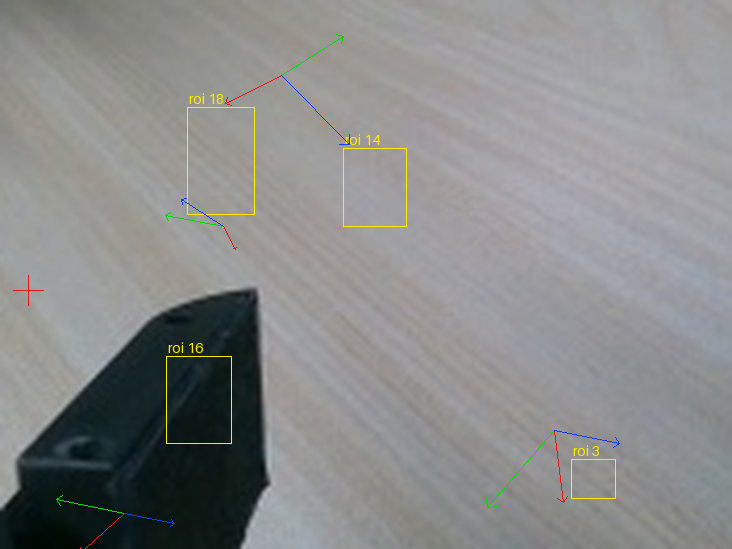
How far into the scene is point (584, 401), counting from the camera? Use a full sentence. Relative to the camera, point (584, 401) sits at a depth of 0.148 meters.
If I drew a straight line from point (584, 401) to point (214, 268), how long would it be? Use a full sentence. Measured point to point, point (584, 401) and point (214, 268) are 0.083 meters apart.
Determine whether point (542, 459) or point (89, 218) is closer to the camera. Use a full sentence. Looking at point (542, 459) and point (89, 218), what sits nearer the lens is point (542, 459).
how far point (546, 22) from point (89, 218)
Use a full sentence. Measured point to point, point (546, 22) and point (89, 218) are 0.114 meters apart.
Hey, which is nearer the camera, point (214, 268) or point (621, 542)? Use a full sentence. Of point (214, 268) and point (621, 542), the camera is closer to point (621, 542).
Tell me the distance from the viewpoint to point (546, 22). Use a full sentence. Seen from the camera, point (546, 22) lies at a depth of 0.208 meters.
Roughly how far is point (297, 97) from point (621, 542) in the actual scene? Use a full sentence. The Euclidean distance from point (297, 97) to point (621, 542) measures 0.129 meters.
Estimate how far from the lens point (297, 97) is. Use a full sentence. The picture puts point (297, 97) at a depth of 0.216 meters.
